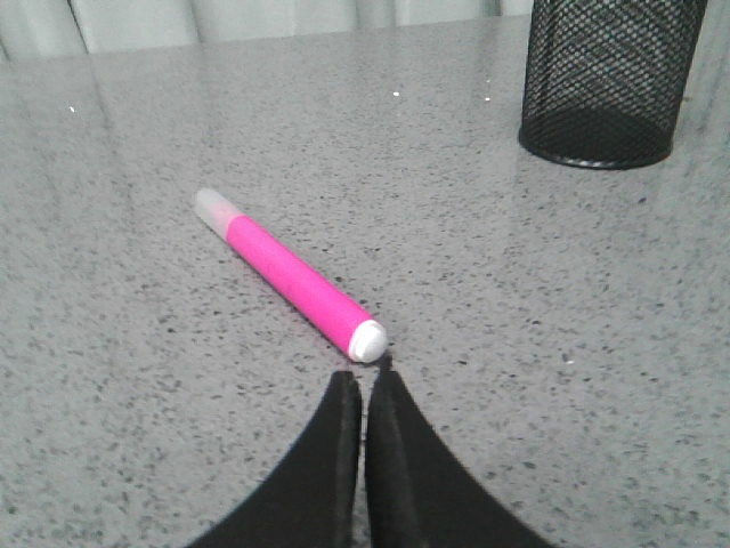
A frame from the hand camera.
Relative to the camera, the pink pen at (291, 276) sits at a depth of eight inches.
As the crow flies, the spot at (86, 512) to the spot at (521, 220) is eight inches.
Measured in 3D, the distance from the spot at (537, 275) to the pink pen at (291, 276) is four inches.
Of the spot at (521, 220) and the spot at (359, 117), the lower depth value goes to the spot at (521, 220).
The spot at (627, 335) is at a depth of eight inches.
